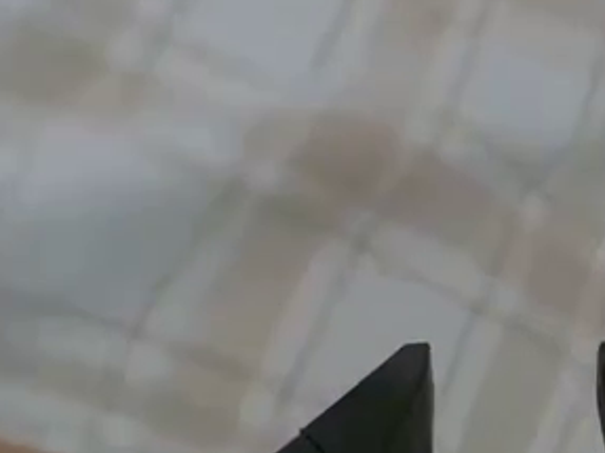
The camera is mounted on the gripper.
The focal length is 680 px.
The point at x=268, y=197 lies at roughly 17.6 centimeters from the camera.
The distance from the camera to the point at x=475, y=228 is 18.3 centimeters.
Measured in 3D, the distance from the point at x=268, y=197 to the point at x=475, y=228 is 5.6 centimeters.
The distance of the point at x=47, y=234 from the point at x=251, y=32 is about 7.0 centimeters.
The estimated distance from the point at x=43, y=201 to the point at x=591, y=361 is 14.5 centimeters.
